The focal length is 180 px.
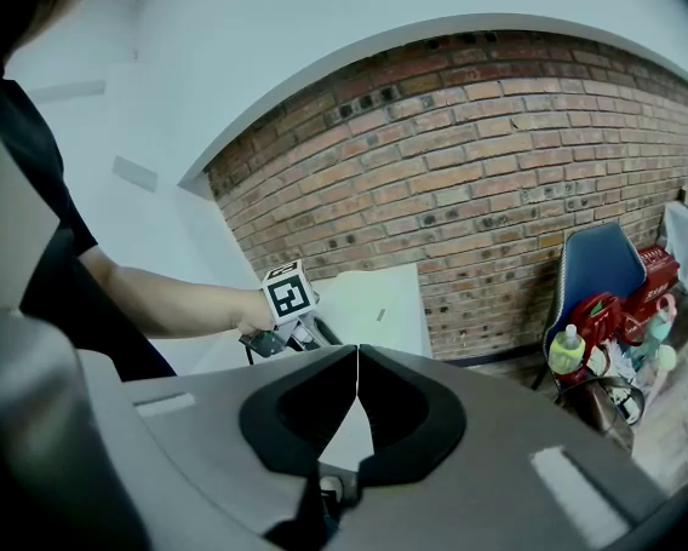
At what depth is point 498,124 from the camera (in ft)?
1.014

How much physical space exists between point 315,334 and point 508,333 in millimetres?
982

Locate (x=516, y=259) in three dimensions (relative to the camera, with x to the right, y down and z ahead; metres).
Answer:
(0.636, -0.044, 0.507)

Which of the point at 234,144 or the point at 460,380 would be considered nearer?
the point at 460,380

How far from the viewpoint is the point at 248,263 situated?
36.31 inches

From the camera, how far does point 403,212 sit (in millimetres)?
555

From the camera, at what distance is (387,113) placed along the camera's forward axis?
400 millimetres

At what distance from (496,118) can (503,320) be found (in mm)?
826

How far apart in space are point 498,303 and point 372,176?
0.734 meters

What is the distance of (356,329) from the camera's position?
483 mm

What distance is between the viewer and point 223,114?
0.381 m

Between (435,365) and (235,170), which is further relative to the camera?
(235,170)

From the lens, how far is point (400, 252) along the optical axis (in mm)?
640

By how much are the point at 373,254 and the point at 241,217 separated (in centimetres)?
62.5

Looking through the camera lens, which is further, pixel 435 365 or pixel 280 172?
pixel 280 172

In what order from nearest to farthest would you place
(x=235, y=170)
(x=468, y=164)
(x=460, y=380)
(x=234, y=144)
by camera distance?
(x=460, y=380) → (x=468, y=164) → (x=234, y=144) → (x=235, y=170)

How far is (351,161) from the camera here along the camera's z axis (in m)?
0.514

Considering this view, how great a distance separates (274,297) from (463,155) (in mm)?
605

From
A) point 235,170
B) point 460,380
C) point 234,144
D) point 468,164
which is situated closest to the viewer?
point 460,380

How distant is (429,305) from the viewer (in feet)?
2.420

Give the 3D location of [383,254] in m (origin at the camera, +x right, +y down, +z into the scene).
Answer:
(0.147, -0.076, 0.666)

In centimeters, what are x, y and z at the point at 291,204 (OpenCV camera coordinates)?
(-20.6, -27.1, 66.0)

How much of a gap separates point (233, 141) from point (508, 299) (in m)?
1.327
